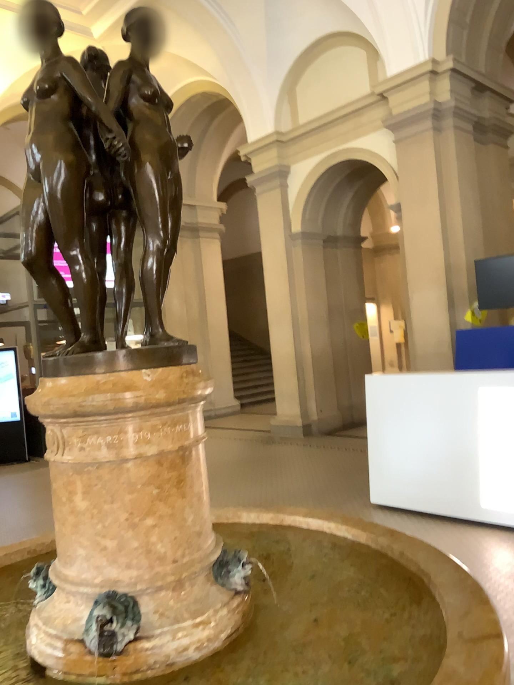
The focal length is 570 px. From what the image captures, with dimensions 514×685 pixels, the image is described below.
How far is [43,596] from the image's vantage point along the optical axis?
165 centimetres

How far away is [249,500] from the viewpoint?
481 cm

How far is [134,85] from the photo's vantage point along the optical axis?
1623 mm

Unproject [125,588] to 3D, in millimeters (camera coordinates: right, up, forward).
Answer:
(-342, -642, 1480)

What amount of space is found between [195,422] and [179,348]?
22 cm

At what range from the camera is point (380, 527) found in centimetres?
220

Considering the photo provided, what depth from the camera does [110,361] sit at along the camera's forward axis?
150 cm

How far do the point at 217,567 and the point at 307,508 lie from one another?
0.95 m

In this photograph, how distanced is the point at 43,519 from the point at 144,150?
178 centimetres

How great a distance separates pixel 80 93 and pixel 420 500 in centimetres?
408

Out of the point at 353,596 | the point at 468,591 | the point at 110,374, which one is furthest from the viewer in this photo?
the point at 353,596

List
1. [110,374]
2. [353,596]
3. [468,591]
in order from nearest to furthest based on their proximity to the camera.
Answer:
1. [110,374]
2. [468,591]
3. [353,596]

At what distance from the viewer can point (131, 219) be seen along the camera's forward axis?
1656mm

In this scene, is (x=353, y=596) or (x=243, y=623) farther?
(x=353, y=596)

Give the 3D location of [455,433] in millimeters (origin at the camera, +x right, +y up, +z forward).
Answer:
(1510, -713, 4383)

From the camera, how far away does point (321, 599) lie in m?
1.85

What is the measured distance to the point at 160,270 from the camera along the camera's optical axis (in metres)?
1.68

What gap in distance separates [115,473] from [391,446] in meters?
3.65

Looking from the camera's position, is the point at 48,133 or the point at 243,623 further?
the point at 243,623

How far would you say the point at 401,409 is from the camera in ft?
15.4

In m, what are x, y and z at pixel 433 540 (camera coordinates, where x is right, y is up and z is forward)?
(1.31, -1.49, 4.26)

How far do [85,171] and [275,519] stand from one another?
62.8 inches

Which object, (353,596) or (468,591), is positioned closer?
(468,591)
